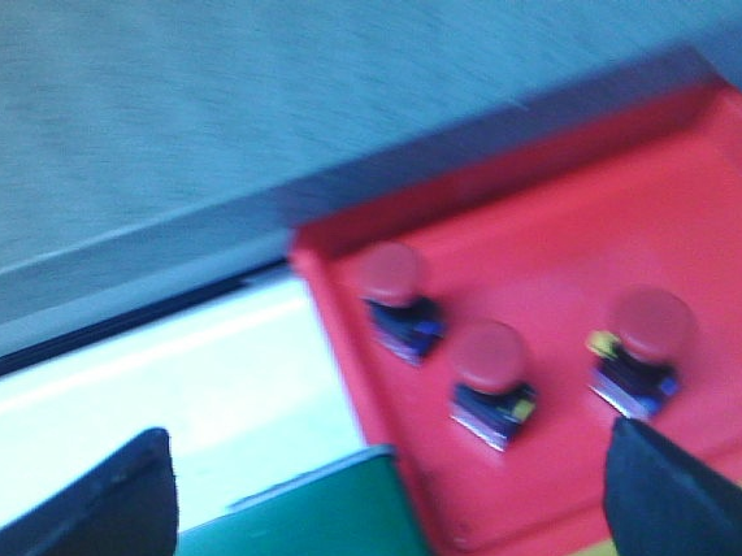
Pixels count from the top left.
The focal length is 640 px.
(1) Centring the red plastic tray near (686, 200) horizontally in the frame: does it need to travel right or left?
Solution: Left.
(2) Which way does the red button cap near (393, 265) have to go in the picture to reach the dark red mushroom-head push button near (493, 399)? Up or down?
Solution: Down.
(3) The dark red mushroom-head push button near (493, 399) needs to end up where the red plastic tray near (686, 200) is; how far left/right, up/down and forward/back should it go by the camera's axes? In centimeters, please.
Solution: 14.9 centimetres right, 11.8 centimetres up and 11.0 centimetres forward.
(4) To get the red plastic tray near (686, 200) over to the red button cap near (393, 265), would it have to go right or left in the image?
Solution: Left.
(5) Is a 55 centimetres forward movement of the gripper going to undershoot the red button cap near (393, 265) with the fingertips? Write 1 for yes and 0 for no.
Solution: 0
